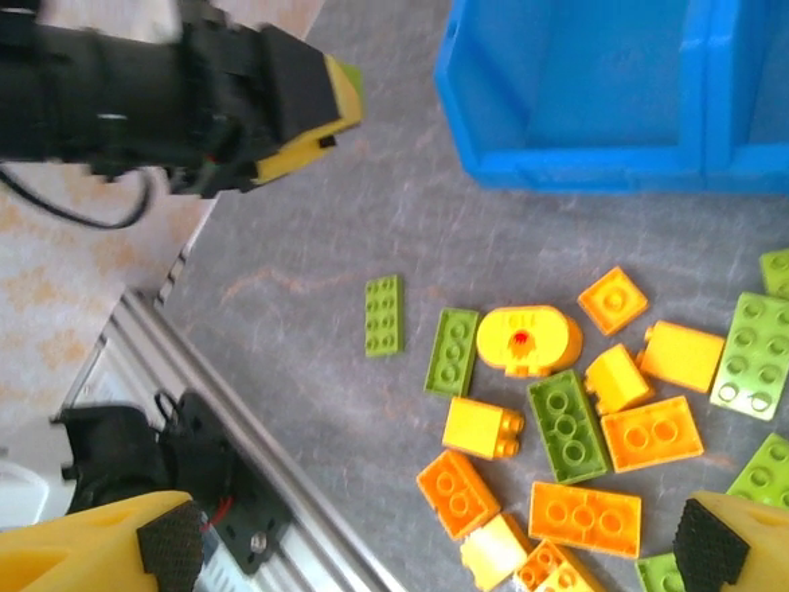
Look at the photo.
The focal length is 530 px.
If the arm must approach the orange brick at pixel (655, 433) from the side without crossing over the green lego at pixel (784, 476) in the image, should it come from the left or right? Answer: left
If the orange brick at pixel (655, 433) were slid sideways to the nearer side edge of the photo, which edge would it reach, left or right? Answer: right
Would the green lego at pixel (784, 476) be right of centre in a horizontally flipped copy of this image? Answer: no
